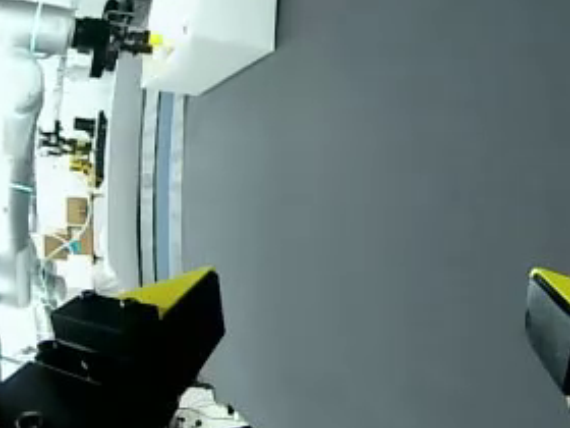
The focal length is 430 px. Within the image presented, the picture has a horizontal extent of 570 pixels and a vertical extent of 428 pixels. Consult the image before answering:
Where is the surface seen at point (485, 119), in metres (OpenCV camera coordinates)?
(0.165, -0.075, 0.320)

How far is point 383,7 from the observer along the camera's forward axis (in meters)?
0.419

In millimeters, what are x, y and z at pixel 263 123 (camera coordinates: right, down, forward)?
(-35, -141, 667)

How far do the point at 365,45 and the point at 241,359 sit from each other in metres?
0.606

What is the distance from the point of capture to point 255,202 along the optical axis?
0.693 metres

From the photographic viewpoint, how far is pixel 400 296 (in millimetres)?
420

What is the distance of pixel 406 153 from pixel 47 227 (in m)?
4.505

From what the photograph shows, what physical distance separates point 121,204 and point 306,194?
5.581 feet

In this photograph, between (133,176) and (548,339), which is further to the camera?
(133,176)

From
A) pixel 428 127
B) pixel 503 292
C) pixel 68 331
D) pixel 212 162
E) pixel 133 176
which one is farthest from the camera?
pixel 133 176

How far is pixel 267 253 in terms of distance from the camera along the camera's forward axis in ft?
2.173

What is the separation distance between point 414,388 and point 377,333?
75 millimetres

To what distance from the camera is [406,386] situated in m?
0.418

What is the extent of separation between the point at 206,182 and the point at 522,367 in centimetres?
71.8

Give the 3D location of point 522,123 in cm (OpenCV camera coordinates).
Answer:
(18.3, -6.6, 29.0)

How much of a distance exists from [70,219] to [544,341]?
4717 mm

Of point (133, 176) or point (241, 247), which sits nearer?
point (241, 247)

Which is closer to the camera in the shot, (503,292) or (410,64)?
(503,292)

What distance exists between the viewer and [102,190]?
409.2 cm

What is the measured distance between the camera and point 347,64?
0.478 m

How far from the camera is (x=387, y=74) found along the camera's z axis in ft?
1.377

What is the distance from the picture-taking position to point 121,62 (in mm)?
2378

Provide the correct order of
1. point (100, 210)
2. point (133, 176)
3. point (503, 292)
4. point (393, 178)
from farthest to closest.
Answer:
point (100, 210) > point (133, 176) > point (393, 178) > point (503, 292)
